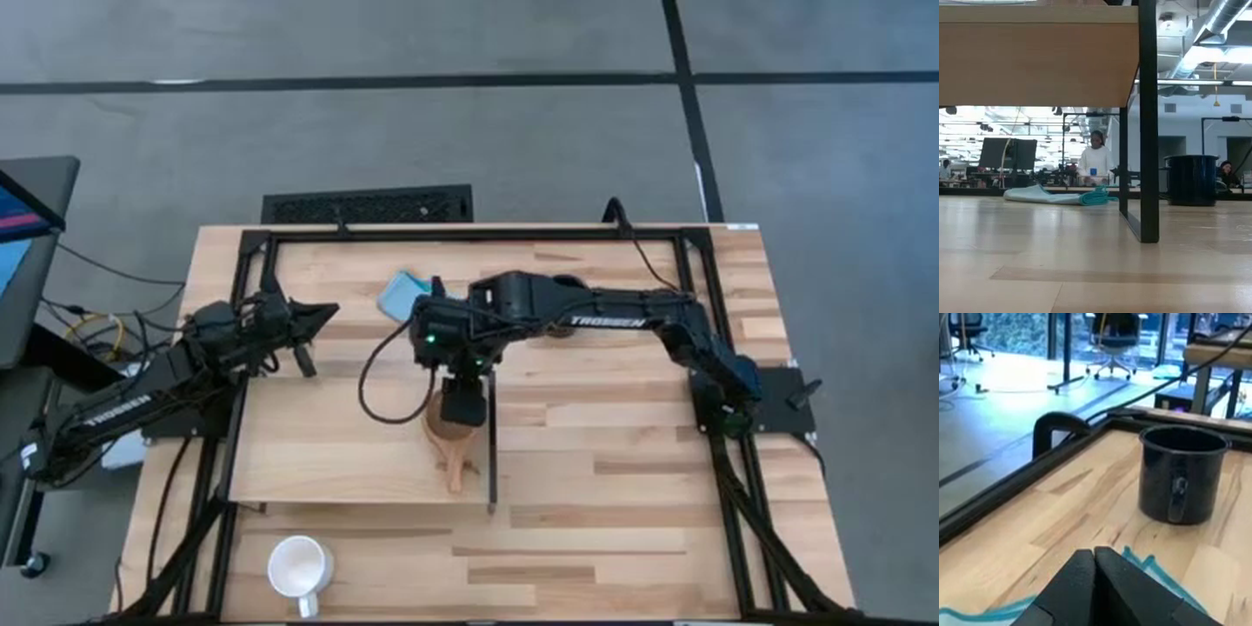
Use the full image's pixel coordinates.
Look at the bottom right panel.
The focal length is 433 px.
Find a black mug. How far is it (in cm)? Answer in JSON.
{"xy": [1183, 473], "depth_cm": 46.7}
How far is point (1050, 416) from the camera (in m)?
0.731
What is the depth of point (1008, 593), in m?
0.382
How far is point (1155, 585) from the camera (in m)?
0.082
